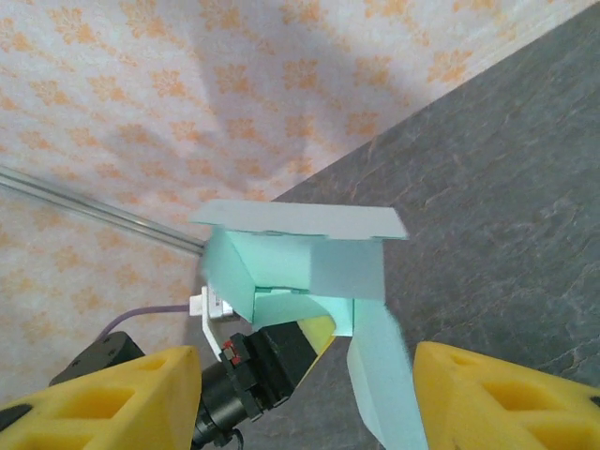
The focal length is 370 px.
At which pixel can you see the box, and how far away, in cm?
[300, 258], 24.5 cm

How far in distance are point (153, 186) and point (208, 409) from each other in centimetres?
54.7

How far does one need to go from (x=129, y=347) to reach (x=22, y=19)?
16.92 inches

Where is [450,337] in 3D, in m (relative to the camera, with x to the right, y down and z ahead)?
(0.148, 0.116, 0.368)

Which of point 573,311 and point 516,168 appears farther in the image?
point 516,168

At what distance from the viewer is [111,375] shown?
75mm

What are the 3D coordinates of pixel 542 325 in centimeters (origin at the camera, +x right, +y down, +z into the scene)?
(20.4, 8.9, 31.0)

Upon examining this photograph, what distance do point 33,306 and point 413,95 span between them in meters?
0.769

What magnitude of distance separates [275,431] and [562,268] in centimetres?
41.1

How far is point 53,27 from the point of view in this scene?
17.66 inches

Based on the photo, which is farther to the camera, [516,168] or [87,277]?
[87,277]

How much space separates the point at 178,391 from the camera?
8.0 centimetres

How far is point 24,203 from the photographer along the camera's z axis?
2.408 feet

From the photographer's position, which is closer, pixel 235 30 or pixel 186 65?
pixel 235 30

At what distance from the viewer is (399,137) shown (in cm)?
53.3

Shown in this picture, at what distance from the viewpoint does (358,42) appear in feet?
1.447

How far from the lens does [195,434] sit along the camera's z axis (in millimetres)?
301

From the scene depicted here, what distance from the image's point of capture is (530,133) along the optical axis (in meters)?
0.382
